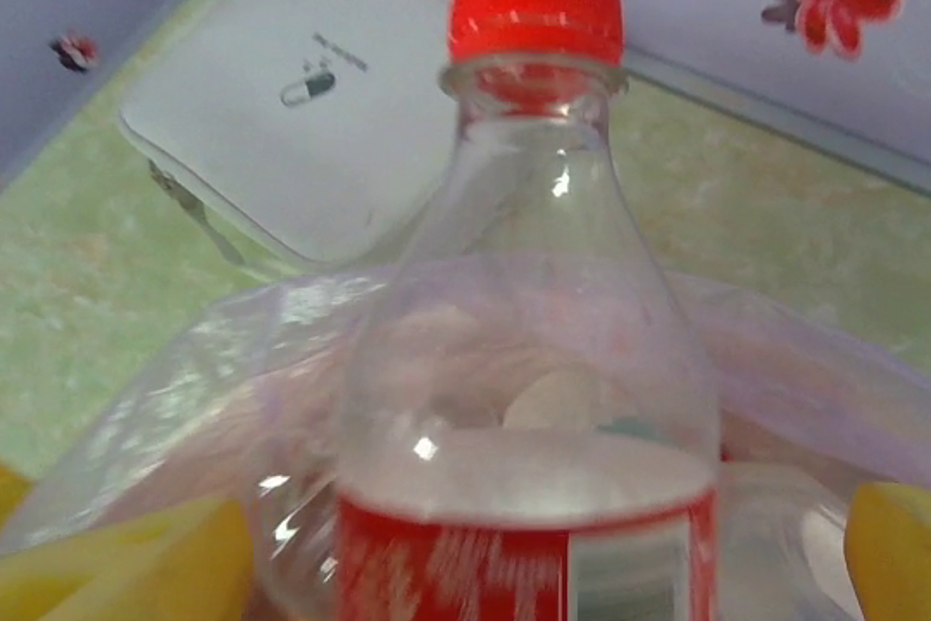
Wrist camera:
Sliding the lid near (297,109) straight sideways out of the frame, which way is the longer trip, left or right?
[A] right [B] left
Answer: A
Seen from the camera, to align the gripper with the lid, should I move the lid left or right?
[A] left [B] right
Answer: B
If the only one of the red-labelled bottle near (531,433) and the lid left unmoved is the one nearest the lens, is the lid left unmoved?
[A] no [B] yes
Answer: A
Is it false that the lid is closer to the camera than the red-labelled bottle near (531,433)?
[A] no [B] yes
Answer: B
